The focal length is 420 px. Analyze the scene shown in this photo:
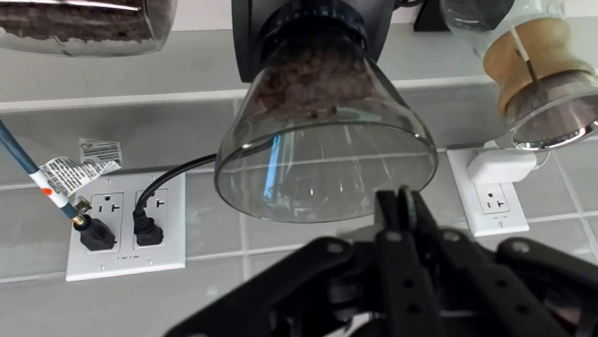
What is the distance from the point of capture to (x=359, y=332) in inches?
3.52

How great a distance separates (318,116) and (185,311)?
299mm

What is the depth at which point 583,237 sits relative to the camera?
48.6 centimetres

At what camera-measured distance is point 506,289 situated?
0.300ft

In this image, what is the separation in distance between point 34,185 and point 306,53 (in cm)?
38.3

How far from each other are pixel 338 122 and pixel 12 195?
0.427m

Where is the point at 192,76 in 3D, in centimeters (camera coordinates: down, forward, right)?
(-11.7, 54.2, -13.5)

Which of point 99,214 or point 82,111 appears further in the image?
point 82,111

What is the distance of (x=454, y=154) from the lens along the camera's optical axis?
522mm

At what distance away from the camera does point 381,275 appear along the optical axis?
9.9cm

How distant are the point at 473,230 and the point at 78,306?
1.418 ft

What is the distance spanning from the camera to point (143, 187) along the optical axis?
47.5 cm

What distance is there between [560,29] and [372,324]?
455mm

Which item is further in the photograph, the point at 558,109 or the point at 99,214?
the point at 99,214

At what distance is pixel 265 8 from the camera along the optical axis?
0.277 meters

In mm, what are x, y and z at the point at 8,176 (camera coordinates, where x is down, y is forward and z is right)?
(9, 481, -322)

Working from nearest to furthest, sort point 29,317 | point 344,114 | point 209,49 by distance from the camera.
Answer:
point 344,114
point 29,317
point 209,49

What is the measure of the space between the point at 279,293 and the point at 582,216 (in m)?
0.533

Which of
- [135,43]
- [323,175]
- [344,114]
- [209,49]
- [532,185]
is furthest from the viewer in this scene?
[209,49]

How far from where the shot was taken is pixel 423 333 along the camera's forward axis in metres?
0.077

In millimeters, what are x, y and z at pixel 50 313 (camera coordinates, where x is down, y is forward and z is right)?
(141, 418, -241)

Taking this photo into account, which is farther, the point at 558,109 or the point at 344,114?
the point at 558,109

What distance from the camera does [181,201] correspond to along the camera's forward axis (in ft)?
1.545
